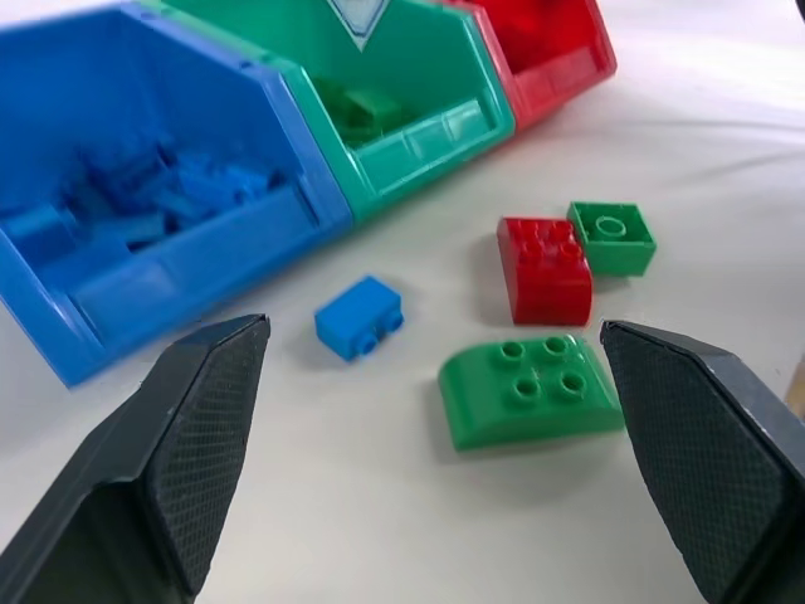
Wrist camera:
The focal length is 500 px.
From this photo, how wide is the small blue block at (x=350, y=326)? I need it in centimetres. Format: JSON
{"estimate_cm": 3.5}

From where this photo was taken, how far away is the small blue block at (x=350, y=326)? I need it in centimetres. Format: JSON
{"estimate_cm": 19.0}

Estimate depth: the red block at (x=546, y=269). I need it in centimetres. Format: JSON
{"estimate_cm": 20.8}

